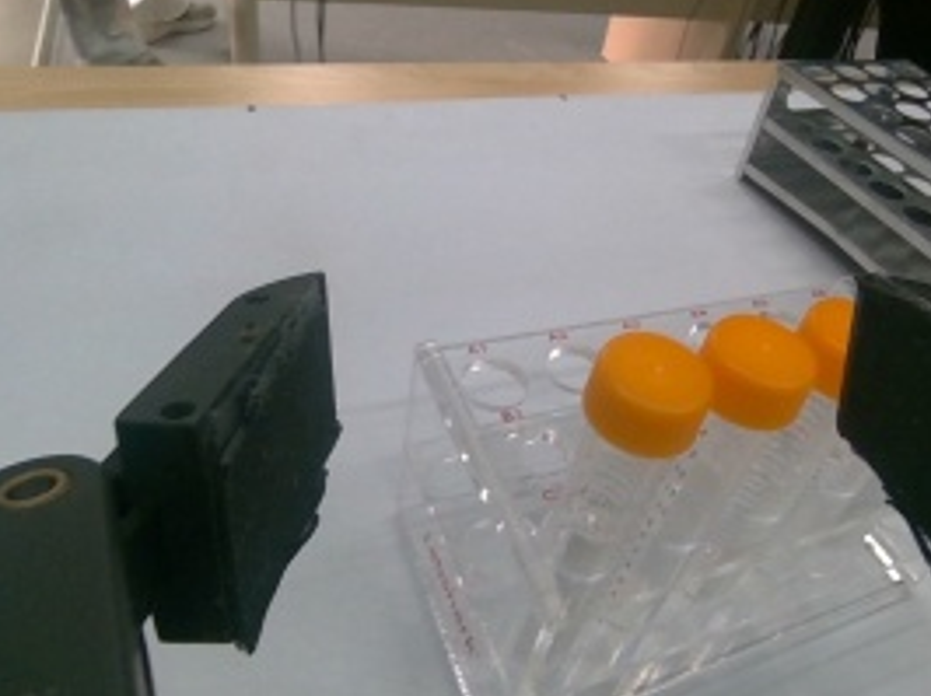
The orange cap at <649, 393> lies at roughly 5 in from the camera.
